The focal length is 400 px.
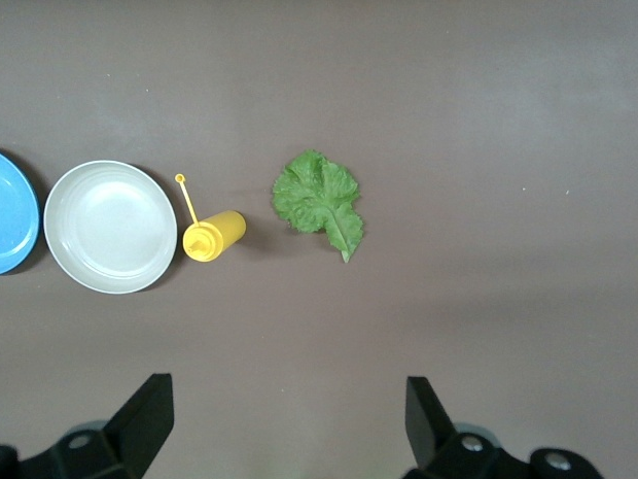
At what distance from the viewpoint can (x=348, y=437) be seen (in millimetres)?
659

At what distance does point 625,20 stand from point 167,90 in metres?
0.643

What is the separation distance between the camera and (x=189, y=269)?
61.5cm

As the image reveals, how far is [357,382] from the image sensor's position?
64.1cm

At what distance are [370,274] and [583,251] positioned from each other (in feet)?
1.062

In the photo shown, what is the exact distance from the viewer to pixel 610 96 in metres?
0.558

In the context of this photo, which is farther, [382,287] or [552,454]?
[382,287]

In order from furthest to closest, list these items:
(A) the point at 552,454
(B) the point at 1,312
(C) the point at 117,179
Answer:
(B) the point at 1,312 → (C) the point at 117,179 → (A) the point at 552,454

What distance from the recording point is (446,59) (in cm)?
55.5

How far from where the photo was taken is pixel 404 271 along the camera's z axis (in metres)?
0.608

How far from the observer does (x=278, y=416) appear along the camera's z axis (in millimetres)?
655

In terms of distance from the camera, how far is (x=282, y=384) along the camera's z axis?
0.645 m

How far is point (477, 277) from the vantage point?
607 mm

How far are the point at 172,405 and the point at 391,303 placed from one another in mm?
495

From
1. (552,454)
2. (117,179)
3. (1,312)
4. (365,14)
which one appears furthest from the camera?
(1,312)

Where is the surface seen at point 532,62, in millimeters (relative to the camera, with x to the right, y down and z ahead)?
(299, -248, 553)

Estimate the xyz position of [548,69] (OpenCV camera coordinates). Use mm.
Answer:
(323, -238, 554)

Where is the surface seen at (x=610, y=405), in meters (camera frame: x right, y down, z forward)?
(0.473, 0.269, 0.638)

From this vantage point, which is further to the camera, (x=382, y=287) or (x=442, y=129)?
(x=382, y=287)

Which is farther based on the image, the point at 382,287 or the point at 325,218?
the point at 382,287

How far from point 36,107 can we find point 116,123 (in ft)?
0.392

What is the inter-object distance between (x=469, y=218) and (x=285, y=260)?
0.283m

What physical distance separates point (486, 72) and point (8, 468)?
62.6cm
